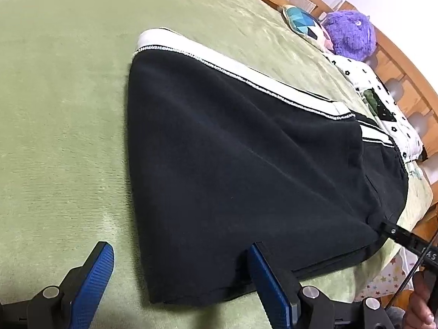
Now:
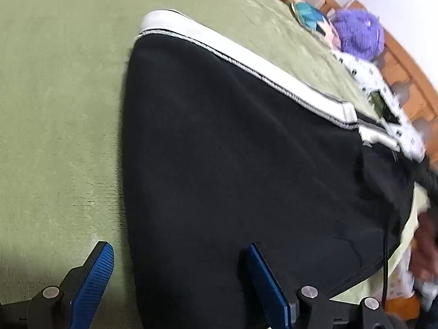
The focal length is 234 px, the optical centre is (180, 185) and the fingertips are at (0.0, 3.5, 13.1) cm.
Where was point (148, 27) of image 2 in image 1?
[143, 44]
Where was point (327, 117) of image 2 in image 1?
[320, 113]
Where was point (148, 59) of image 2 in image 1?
[147, 71]
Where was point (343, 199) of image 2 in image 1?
[338, 187]
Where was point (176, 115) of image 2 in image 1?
[175, 118]
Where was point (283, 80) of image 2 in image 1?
[271, 85]
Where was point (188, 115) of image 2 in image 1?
[187, 118]
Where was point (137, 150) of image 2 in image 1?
[139, 147]
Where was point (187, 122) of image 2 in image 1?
[186, 124]
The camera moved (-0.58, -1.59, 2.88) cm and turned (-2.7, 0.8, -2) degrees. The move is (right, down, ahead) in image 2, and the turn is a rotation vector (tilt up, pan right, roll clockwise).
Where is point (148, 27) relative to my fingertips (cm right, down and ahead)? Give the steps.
In image 1: (143, 44)
Lens distortion: too large to triangulate
Estimated depth ≈ 16.1 cm
Right of the camera ≈ -2.7 cm
Down from the camera ≈ -13.1 cm
From the fingertips = (right, down, depth) − fingertips = (-2.7, -13.1, 16.1) − (0.0, 3.5, 13.1) = (-2.7, -16.6, 3.0) cm
Between the fingers? no
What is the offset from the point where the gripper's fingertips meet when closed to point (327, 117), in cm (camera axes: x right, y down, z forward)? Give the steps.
In image 1: (320, 113)
Lens distortion: too large to triangulate
Estimated depth ≈ 22.8 cm
Right of the camera ≈ 17.4 cm
Down from the camera ≈ -8.0 cm
From the fingertips = (right, down, depth) − fingertips = (17.4, -8.0, 22.8) − (0.0, 3.5, 13.1) = (17.4, -11.5, 9.7) cm
Between the fingers? no
